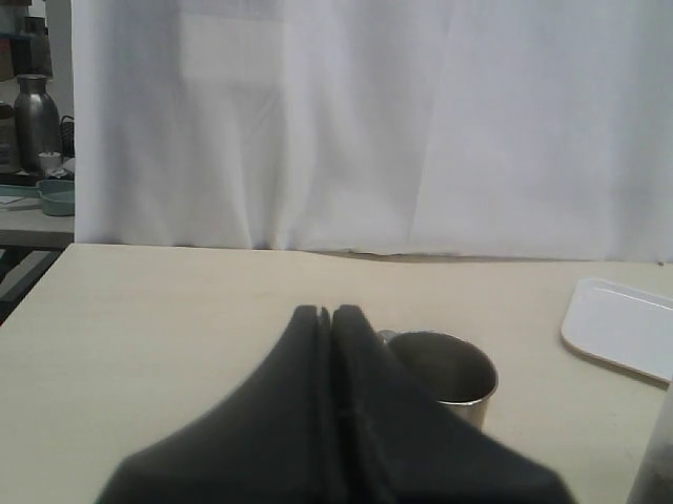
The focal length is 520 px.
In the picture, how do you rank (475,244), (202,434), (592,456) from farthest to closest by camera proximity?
(475,244) > (592,456) > (202,434)

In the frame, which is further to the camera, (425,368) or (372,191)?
(372,191)

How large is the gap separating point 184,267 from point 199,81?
232 mm

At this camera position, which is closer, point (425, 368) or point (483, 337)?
point (425, 368)

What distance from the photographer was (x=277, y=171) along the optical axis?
0.684 m

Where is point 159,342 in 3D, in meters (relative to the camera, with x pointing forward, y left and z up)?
(0.506, 0.170, -0.112)

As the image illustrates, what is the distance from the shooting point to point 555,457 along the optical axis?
1.334 ft

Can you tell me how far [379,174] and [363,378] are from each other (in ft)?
2.000

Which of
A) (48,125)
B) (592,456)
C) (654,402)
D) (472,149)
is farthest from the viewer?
(48,125)

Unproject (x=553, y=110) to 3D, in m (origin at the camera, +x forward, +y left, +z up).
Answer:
(0.679, -0.285, 0.153)

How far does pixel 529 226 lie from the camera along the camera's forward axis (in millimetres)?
735

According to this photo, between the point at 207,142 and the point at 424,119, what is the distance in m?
0.279

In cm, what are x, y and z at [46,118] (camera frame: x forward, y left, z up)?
(101.6, 55.9, 21.4)

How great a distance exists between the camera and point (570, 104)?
0.679 m

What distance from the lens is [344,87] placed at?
640 mm

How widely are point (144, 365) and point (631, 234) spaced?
68.0cm

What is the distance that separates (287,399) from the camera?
7.5cm

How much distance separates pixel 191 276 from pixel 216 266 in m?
0.040

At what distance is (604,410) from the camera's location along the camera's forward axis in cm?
46.4

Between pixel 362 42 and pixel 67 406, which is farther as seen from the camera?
pixel 362 42

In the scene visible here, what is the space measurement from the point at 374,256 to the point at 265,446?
0.674 metres

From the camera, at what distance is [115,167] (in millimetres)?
667

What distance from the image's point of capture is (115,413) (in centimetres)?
41.5
